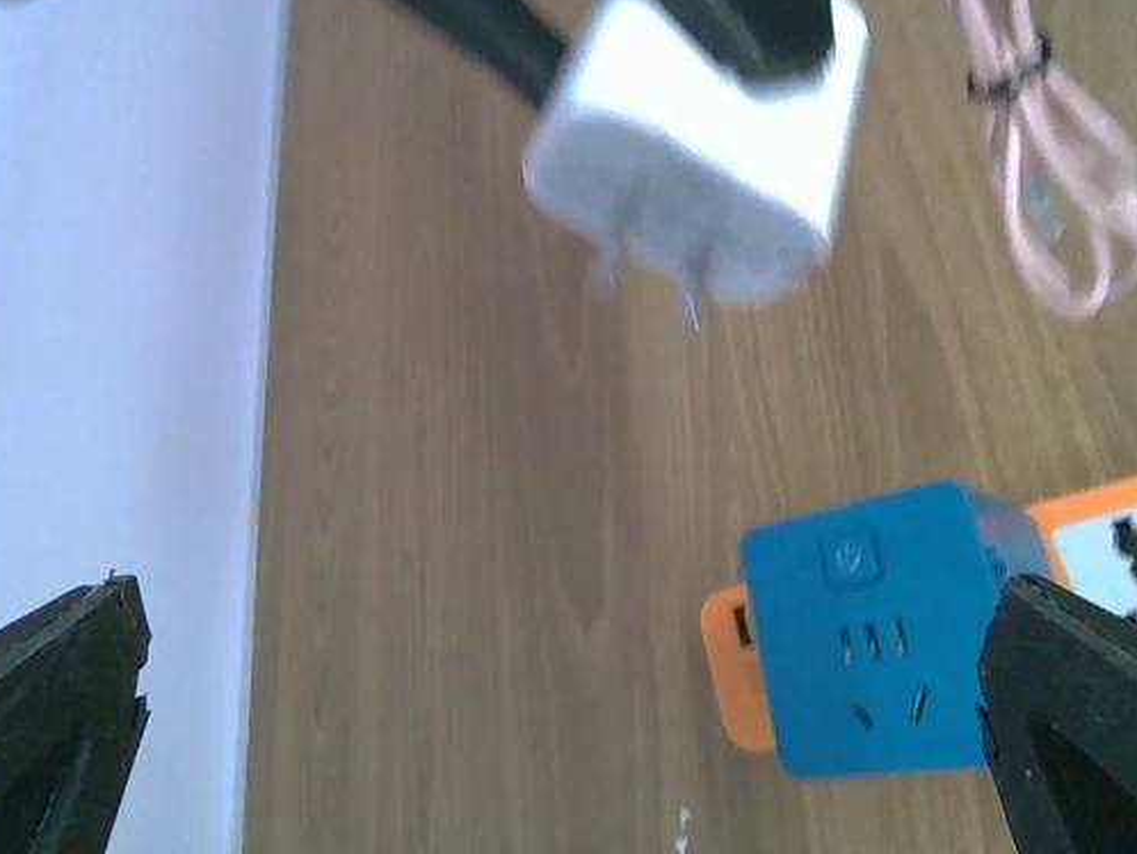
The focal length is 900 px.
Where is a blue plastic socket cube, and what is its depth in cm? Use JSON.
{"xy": [871, 597], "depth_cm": 20.6}
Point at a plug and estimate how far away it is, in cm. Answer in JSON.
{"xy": [699, 174], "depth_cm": 11.8}
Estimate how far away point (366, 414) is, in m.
0.474
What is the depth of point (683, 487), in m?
0.347
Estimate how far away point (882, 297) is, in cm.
31.6
